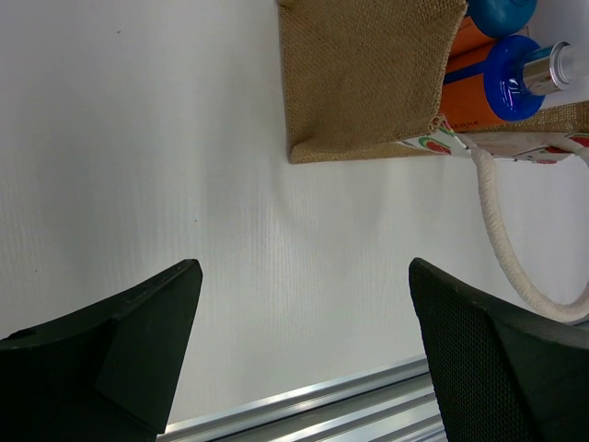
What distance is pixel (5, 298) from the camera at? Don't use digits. Twenty-three centimetres
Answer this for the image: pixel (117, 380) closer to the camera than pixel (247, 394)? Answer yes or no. Yes
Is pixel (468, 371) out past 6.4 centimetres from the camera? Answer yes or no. Yes
